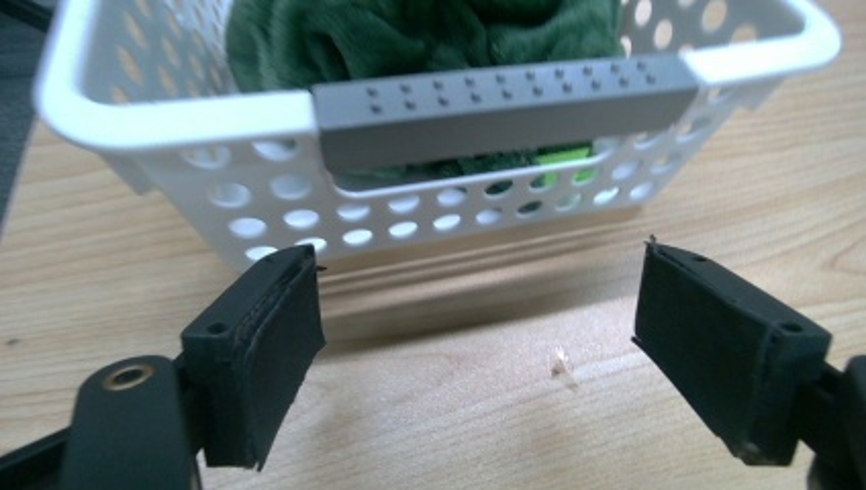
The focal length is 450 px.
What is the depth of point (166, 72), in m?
0.130
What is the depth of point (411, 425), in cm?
12.6
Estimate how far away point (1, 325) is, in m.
0.135
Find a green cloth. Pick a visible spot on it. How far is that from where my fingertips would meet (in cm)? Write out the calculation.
Where the fingertips would meet: pixel (471, 274), depth ≈ 11.4 cm
Green cloth: pixel (301, 43), depth ≈ 12.7 cm
Ahead = object depth − fingertip depth = 12.7 − 11.4 = 1.3 cm
Right of the fingertips ≈ -4.7 cm
Down from the fingertips ≈ -6.5 cm
Distance = √(ahead² + right² + down²) = √(1.3² + (-4.7)² + (-6.5)²) = 8.1 cm
